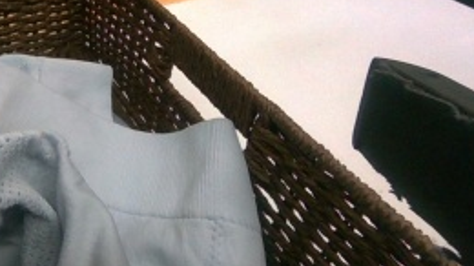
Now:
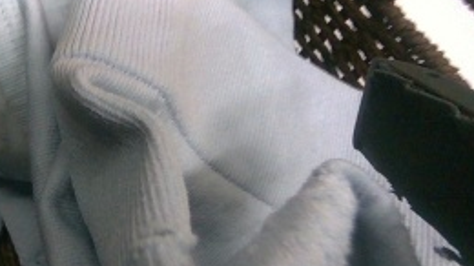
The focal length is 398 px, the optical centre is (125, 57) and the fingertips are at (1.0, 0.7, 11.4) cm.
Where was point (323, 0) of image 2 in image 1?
[144, 88]
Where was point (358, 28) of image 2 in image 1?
[160, 100]
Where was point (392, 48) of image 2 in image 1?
[175, 108]
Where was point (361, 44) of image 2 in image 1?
[164, 110]
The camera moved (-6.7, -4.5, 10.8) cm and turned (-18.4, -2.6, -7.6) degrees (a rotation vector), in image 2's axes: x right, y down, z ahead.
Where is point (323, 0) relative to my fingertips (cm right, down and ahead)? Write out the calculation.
Same point in image 1: (144, 88)
Lens distortion: small
With the camera's turn undone = (144, 88) rotated by (18.4, 2.6, 7.6) degrees = (167, -38)
Disparity in x = 167 − 323 = -156 px
Pixels from centre = 167 − 125 = 42 px
Depth = (focal length × move right − pixels from centre × move ahead) ÷ disparity = (398 × (-6.7) − 42 × 10.8) ÷ (-156) = (-2666.6 − 453.6) ÷ (-156) = -3120.2 ÷ (-156) = 20.0 cm
Right of the camera = (x − centre x) × depth ÷ focal length = (323 − 125) × 20.0 ÷ 398 = 9.9 cm
Down from the camera = (y − centre y) × depth ÷ focal length = (0 − 57) × 20.0 ÷ 398 = -2.9 cm
Offset = (right, down, depth) − fingertips = (9.9, -2.9, 20.0) − (1.0, 0.7, 11.4) = (8.9, -3.6, 8.6) cm
If I closed now, would that point be between the fingertips? no
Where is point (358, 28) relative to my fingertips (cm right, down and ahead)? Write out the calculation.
Same point in image 1: (160, 100)
Lens distortion: small
With the camera's turn undone = (160, 100) rotated by (18.4, 2.6, 7.6) degrees = (182, -23)
Disparity in x = 182 − 358 = -176 px
Pixels from centre = 182 − 125 = 57 px
Depth = (focal length × move right − pixels from centre × move ahead) ÷ disparity = (398 × (-6.7) − 57 × 10.8) ÷ (-176) = (-2666.6 − 615.6) ÷ (-176) = -3282.2 ÷ (-176) = 18.6 cm
Right of the camera = (x − centre x) × depth ÷ focal length = (358 − 125) × 18.6 ÷ 398 = 10.9 cm
Down from the camera = (y − centre y) × depth ÷ focal length = (28 − 57) × 18.6 ÷ 398 = -1.4 cm
Offset = (right, down, depth) − fingertips = (10.9, -1.4, 18.6) − (1.0, 0.7, 11.4) = (9.9, -2.1, 7.2) cm
If I closed now, would that point be between the fingertips? no
